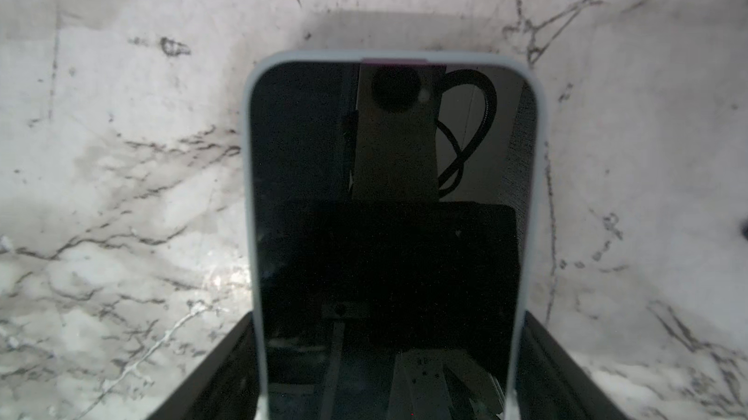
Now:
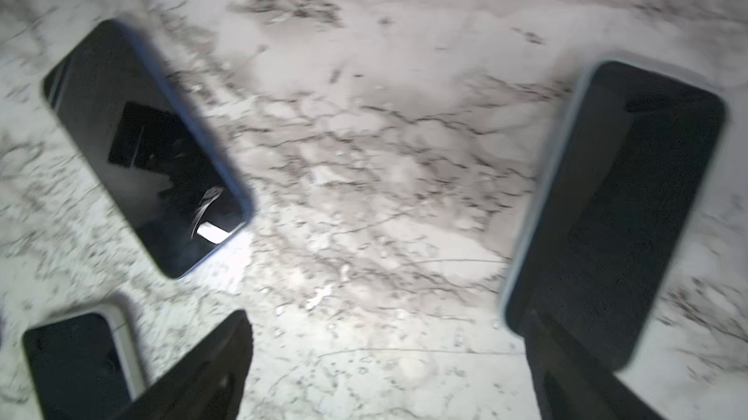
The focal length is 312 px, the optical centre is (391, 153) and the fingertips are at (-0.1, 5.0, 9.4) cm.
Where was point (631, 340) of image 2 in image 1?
out of view
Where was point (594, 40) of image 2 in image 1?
[276, 11]
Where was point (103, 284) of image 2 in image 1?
out of view
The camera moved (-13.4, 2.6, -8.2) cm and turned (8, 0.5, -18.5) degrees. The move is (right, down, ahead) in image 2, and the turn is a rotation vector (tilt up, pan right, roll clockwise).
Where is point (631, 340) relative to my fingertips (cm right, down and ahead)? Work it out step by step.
Match in image 1: out of view, so can't triangulate
Depth: about 16.3 cm
Right of the camera: about 12.6 cm
Down from the camera: about 9.2 cm
Offset = (right, down, depth) - fingertips = (12.6, 9.2, 16.3) - (-0.1, 5.0, 9.4) = (12.7, 4.2, 6.9) cm
Between the fingers? no
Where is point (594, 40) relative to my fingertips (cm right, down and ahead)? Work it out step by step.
Match in image 1: (276, 11)
Lens distortion: small
Corrected for the turn = (276, 11) rotated by (-8, -0.5, 18.5) degrees = (321, 33)
Parallax in x = 321 - 594 = -273 px
Pixels from centre = 321 - 391 = -70 px
Depth = (focal length * move right - pixels from centre * move ahead) / parallax = (312 * (-13.4) - (-70) * (-8.2)) / (-273) = (-4180.8 - 574) / (-273) = -4754.8 / (-273) = 17.4 cm
Right of the camera: about 11.4 cm
Down from the camera: about -5.9 cm
Offset = (right, down, depth) - fingertips = (11.4, -5.9, 17.4) - (-0.1, 5.0, 9.4) = (11.5, -10.9, 8.0) cm
Between the fingers? no
